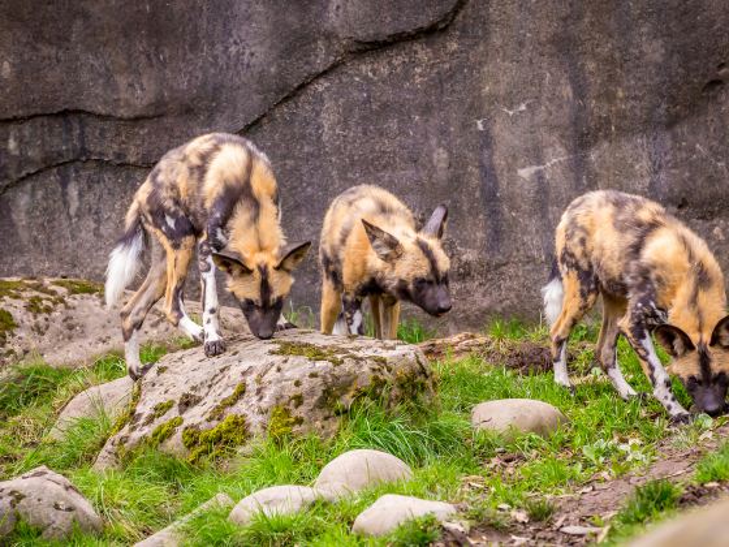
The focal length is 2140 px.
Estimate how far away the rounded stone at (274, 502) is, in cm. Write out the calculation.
Edges: (228, 515), (320, 495)
Physical size: about 35.1 cm
Size in the image = sqrt((320 - 228)^2 + (515 - 495)^2) = 94 px
Depth = focal length * physical size / size in the image = 2140 * 35.1 / 94 = 799.1 cm
